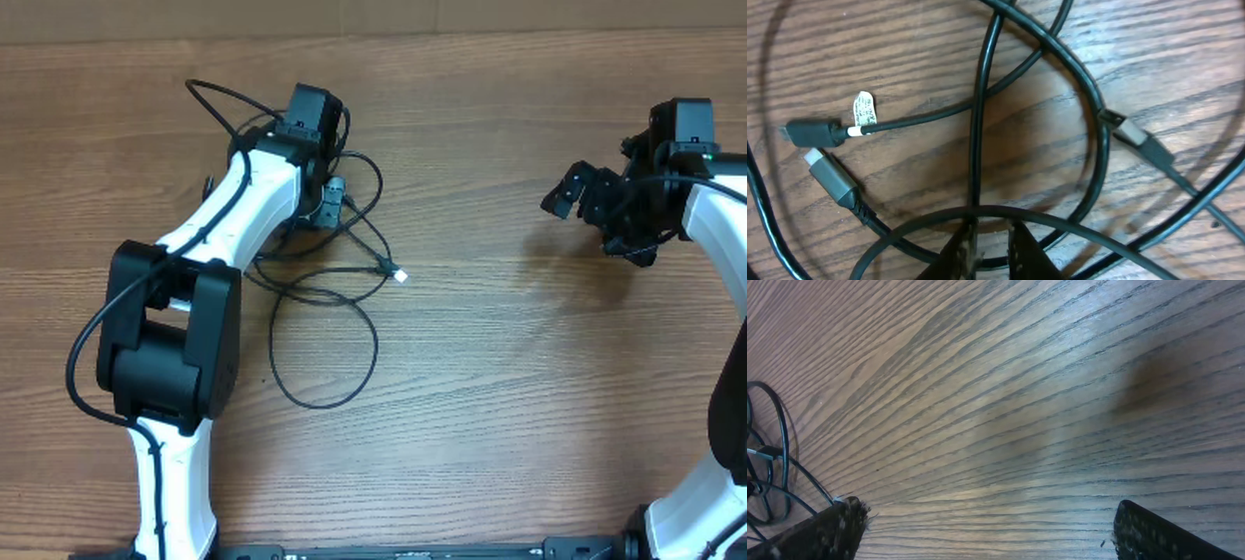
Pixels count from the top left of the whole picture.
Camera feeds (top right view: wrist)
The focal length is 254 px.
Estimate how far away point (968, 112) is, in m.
0.107
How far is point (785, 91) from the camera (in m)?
0.115
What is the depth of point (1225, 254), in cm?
10.6
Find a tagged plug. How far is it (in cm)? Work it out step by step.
Position in the image: (816, 133)
Edges: (816, 118), (816, 147)
Span in the image = 147 − 118 = 29 px
True span ≈ 1.3 cm
Distance = focal length × true span / span in the image = 254 × 1.3 / 29 = 11.4 cm
